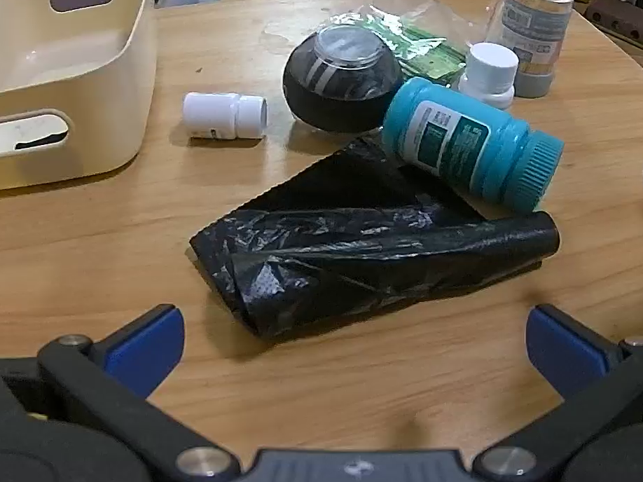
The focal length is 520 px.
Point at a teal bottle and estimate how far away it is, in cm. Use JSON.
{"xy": [482, 150], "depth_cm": 25.5}
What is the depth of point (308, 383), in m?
0.199
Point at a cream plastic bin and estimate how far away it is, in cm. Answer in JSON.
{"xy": [42, 90], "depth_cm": 22.5}
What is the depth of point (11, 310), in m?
0.208
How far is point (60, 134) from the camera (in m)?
0.262
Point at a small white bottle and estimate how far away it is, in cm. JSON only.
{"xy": [486, 80], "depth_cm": 28.4}
